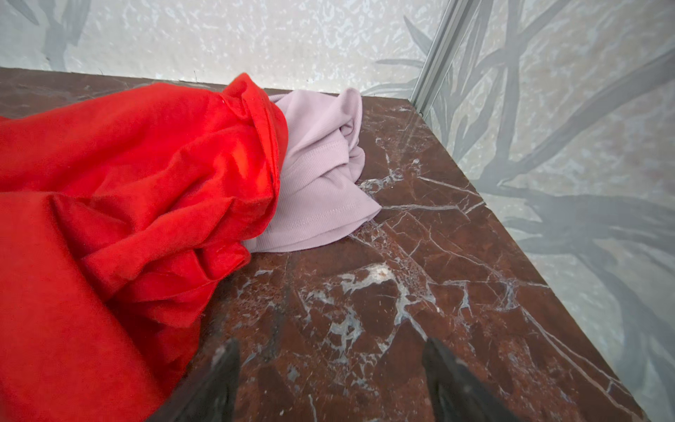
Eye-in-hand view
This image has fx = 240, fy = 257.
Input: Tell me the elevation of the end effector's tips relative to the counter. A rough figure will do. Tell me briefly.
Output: The drop is 9 cm.
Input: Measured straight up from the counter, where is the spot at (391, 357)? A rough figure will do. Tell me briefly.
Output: Its height is 0 cm.
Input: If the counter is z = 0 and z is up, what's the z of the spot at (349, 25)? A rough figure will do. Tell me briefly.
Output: Its height is 9 cm.
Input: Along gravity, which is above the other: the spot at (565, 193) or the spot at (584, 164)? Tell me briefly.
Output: It's the spot at (584, 164).
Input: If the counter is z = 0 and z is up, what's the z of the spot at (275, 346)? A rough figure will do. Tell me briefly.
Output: Its height is 0 cm.
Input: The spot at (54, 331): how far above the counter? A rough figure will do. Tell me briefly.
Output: It's 6 cm up.
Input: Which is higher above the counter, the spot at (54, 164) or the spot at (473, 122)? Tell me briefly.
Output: It's the spot at (54, 164).
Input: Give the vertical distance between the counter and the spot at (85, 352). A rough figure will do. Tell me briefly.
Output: It's 6 cm up.
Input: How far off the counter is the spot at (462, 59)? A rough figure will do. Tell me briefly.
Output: Its height is 8 cm.
